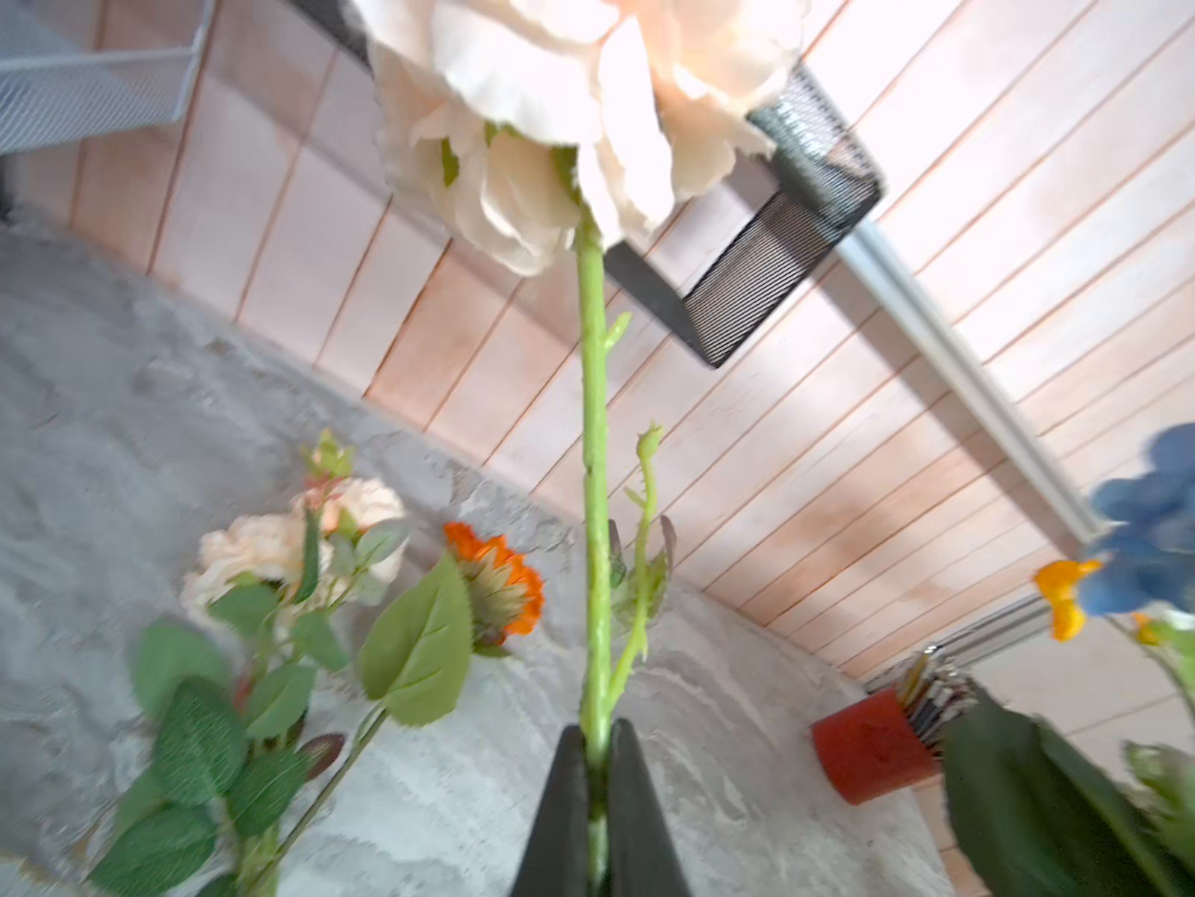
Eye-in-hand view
Question: If the robot must leave behind whichever item appears nearer the top of the photo, which of the broad leaf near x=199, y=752 or the red-orange sunflower does it take?
(A) the red-orange sunflower
(B) the broad leaf
Answer: B

Question: If the broad leaf were picked up and set down right beside the red-orange sunflower, would it have moved mostly away from the camera or toward the camera?
(A) toward the camera
(B) away from the camera
Answer: B

Question: If a robot sorting these two by position mixed up its rule and ordered them right-to-left instead of left-to-right, which comes first, the red-orange sunflower or the broad leaf?
(A) the red-orange sunflower
(B) the broad leaf
Answer: A

Question: In the camera view, does sliding the red-orange sunflower toward the broad leaf mean moving it left or right?
(A) right
(B) left
Answer: B

Question: Discarding the one that sits higher in the picture, which of the red-orange sunflower or the broad leaf is kept?
(A) the red-orange sunflower
(B) the broad leaf
Answer: B

Question: If the red-orange sunflower and the broad leaf were lined up directly in front of the lens without changing how far each is from it, which would be at least partly hidden, the broad leaf or the red-orange sunflower?
(A) the red-orange sunflower
(B) the broad leaf
Answer: A

